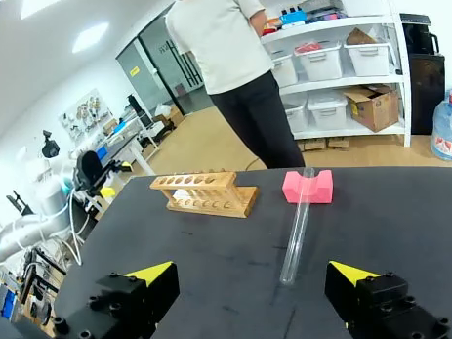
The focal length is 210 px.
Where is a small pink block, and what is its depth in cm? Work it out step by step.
Position in the image: (317, 193)
Endpoints: (283, 186), (332, 186)
Size in pixels = 332 - 283 = 49 px
Actual size ~ 8.2 cm
Distance = focal length * actual size / size in pixels = 210 * 8.2 / 49 = 35.1 cm
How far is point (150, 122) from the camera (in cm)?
351.1
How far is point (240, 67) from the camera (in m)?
0.680
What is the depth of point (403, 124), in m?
1.240
